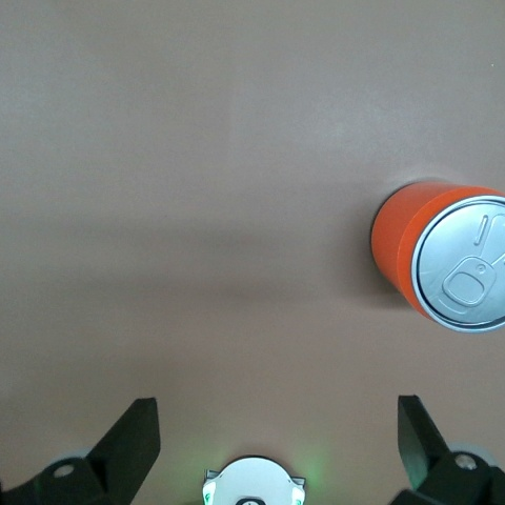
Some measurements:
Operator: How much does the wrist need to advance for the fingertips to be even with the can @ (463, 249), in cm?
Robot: 30.7
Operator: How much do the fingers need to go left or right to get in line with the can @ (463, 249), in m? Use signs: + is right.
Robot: 0.195
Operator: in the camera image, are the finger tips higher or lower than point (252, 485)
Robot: higher
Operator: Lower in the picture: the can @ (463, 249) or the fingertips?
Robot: the fingertips
